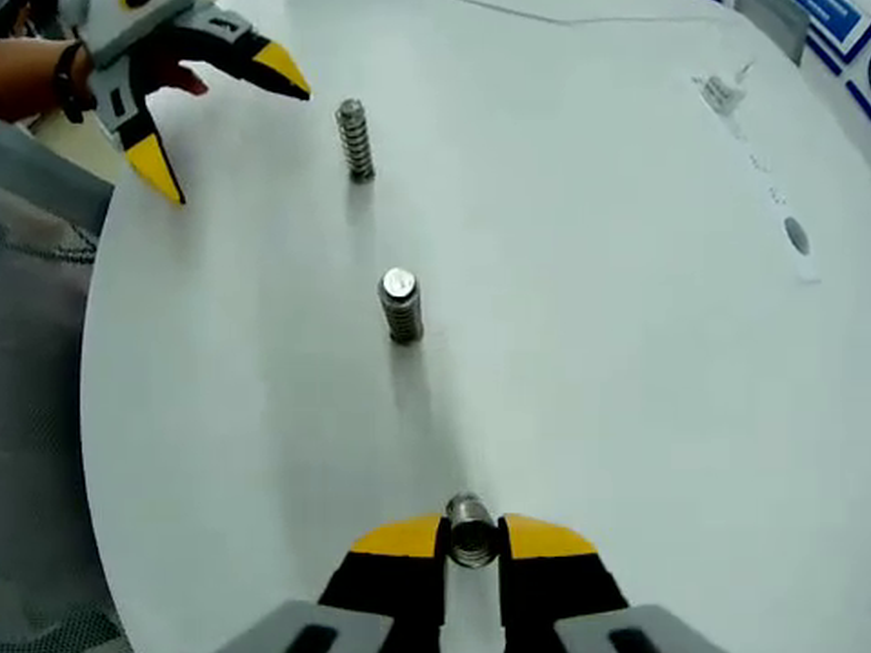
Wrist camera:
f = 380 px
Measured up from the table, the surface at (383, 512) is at 0.0 cm.
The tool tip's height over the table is 4.4 cm.
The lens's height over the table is 18.1 cm.
